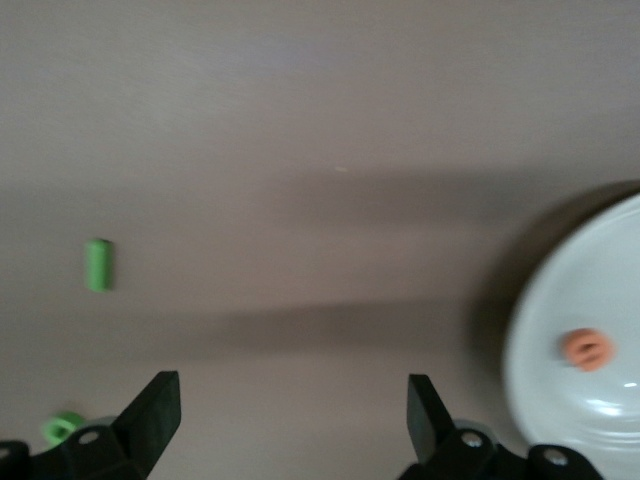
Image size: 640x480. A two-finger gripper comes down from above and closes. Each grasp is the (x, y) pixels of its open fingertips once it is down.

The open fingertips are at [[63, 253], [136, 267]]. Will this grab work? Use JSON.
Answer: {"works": true}

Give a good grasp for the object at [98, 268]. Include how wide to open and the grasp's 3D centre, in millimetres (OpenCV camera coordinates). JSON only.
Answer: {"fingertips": [[73, 260], [126, 266]], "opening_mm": 32, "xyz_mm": [-135, 13, 234]}

